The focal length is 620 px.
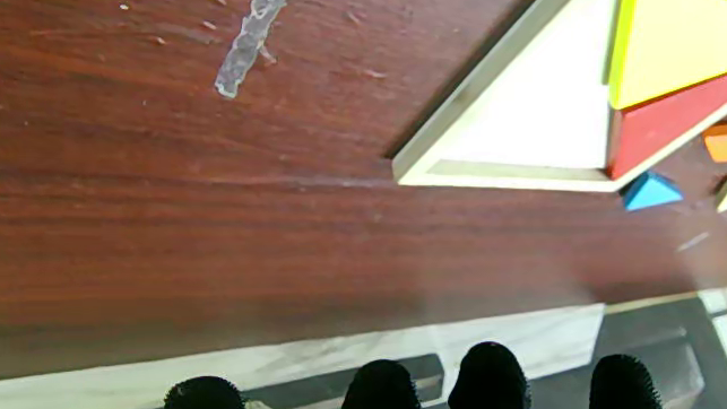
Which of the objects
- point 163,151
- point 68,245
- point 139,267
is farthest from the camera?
point 139,267

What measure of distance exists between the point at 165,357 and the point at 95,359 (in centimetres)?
5.2

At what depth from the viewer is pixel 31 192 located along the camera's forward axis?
0.267 meters

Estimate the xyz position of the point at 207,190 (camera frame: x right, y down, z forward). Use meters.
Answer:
(-0.066, -0.006, 0.293)

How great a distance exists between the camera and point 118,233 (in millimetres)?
311

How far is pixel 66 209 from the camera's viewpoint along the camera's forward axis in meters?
0.283

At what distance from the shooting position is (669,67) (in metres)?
0.254

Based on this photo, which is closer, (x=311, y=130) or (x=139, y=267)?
(x=311, y=130)

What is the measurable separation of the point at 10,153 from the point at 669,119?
0.934ft

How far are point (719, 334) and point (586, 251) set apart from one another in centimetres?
58.9

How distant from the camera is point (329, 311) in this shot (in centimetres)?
51.2

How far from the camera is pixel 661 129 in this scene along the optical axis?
0.308 meters

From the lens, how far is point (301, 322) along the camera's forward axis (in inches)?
20.54

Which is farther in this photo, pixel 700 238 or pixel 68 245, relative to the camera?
pixel 700 238

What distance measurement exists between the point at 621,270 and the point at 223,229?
0.471 metres

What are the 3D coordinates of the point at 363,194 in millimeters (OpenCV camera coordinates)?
(2, -5, 331)

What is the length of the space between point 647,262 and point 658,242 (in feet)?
0.235

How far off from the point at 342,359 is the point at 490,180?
0.340 m

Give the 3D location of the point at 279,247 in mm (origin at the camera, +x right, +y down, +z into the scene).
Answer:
(-45, 25, 371)

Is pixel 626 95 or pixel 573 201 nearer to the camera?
pixel 626 95

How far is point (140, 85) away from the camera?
22.1cm

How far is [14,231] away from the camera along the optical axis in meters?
0.290

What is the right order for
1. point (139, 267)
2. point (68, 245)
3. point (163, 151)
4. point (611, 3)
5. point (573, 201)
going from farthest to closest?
1. point (573, 201)
2. point (139, 267)
3. point (68, 245)
4. point (163, 151)
5. point (611, 3)
